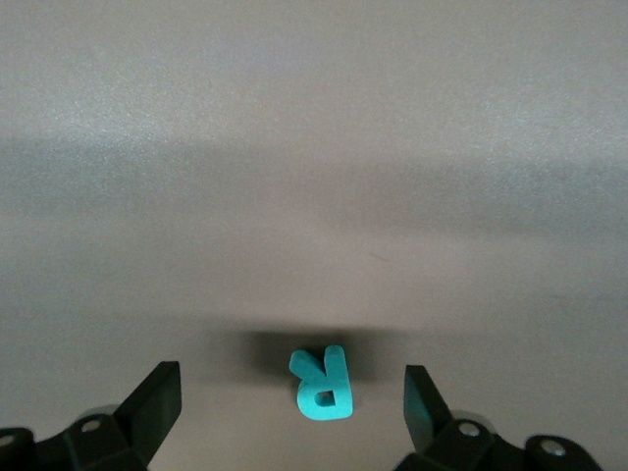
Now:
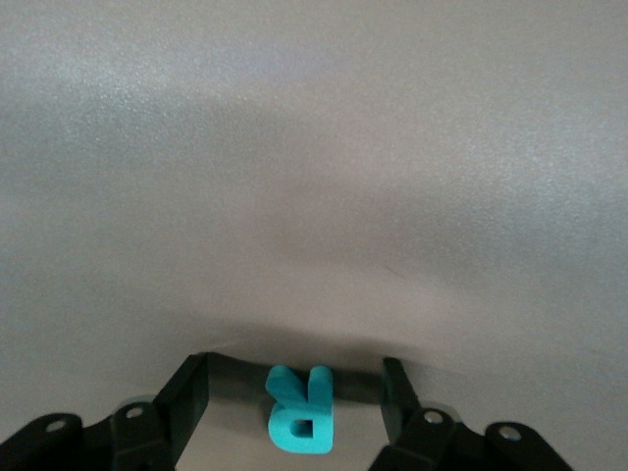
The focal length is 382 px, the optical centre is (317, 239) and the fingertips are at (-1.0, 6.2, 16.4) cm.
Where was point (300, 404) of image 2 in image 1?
[321, 379]
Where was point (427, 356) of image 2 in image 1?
[419, 323]
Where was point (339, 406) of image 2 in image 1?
[353, 377]
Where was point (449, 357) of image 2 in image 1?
[438, 321]
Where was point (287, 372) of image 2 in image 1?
[306, 354]
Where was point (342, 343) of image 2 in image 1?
[346, 323]
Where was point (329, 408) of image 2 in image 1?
[345, 380]
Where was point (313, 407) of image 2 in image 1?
[332, 380]
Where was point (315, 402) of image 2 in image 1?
[333, 376]
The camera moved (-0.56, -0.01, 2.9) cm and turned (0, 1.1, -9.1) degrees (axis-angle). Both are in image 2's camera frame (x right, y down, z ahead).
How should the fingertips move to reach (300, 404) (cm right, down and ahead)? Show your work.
Match in image 1: (321, 379)
Lens distortion: small
Corrected for the turn = (321, 379) rotated by (0, -1.1, 9.1) degrees = (291, 377)
Shift in y = 377 − 404 = -27 px
Pixels from centre = 377 − 239 = 138 px
Depth = (focal length × move down − pixels from centre × move ahead) / shift = (382 × (-0.01) − 138 × 2.9) / (-27) = (-3.82 − 400.2) / (-27) = -404.02 / (-27) = 15.0 cm
Right of the camera = (x − centre x) × depth / focal length = (300 − 317) × 15.0 / 382 = -0.7 cm
Down from the camera = (y − centre y) × depth / focal length = (404 − 239) × 15.0 / 382 = 6.5 cm
From the fingertips = (right, down, depth) − fingertips = (-0.7, 6.5, 15.0) − (-1.0, 6.2, 16.4) = (0.3, 0.3, -1.4) cm
Would closing now pinch that exact spot? yes
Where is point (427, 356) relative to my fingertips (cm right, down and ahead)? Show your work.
Match in image 1: (419, 323)
Lens distortion: small
Corrected for the turn = (419, 323) rotated by (0, -1.1, 9.1) degrees = (397, 337)
Shift in x = 397 − 427 = -30 px
Pixels from centre = 397 − 317 = 80 px
Depth = (focal length × move right − pixels from centre × move ahead) / shift = (382 × (-0.56) − 80 × 2.9) / (-30) = (-213.92 − 232) / (-30) = -445.92 / (-30) = 14.9 cm
Right of the camera = (x − centre x) × depth / focal length = (427 − 317) × 14.9 / 382 = 4.3 cm
Down from the camera = (y − centre y) × depth / focal length = (356 − 239) × 14.9 / 382 = 4.6 cm
From the fingertips = (right, down, depth) − fingertips = (4.3, 4.6, 14.9) − (-1.0, 6.2, 16.4) = (5.3, -1.6, -1.5) cm
Would closing now pinch that exact spot? no
